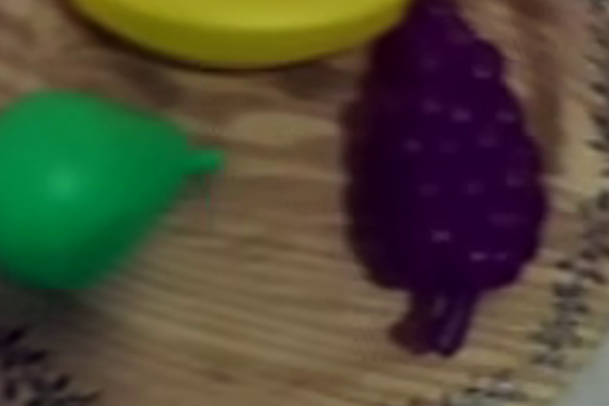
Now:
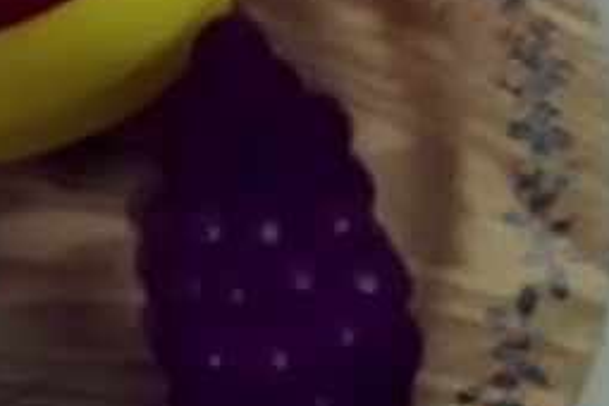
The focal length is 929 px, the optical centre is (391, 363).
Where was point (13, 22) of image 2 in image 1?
out of view
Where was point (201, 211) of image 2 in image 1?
[413, 106]
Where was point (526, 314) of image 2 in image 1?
[603, 209]
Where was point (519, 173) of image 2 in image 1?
[599, 115]
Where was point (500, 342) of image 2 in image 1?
[586, 228]
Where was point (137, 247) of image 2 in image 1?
[344, 141]
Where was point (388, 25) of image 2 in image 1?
[517, 15]
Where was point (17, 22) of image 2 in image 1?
out of view
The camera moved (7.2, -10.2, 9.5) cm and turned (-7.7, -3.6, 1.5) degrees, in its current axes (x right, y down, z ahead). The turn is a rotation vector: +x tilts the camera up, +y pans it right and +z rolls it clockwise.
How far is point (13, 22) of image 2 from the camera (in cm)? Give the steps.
Same point in image 1: out of view, so can't triangulate
Estimated depth ≈ 20.5 cm
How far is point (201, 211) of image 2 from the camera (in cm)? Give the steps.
Same point in image 1: (413, 106)
Lens distortion: too large to triangulate
Estimated depth ≈ 21.2 cm
